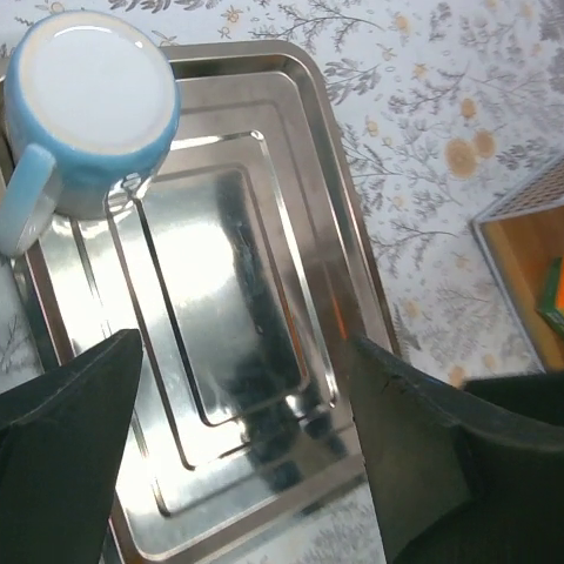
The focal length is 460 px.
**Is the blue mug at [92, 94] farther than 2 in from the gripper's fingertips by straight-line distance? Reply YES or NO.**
YES.

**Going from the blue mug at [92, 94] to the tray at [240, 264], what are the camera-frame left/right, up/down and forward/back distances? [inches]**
right 2.7, down 2.9 and forward 4.9

